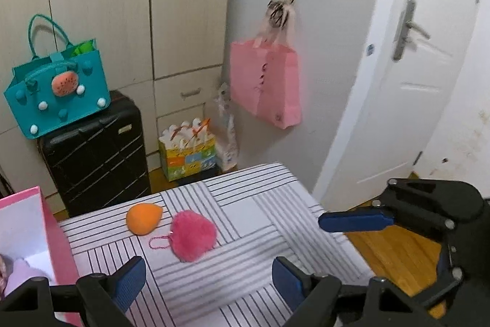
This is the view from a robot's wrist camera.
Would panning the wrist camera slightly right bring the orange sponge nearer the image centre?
no

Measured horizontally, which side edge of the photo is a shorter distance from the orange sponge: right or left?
left

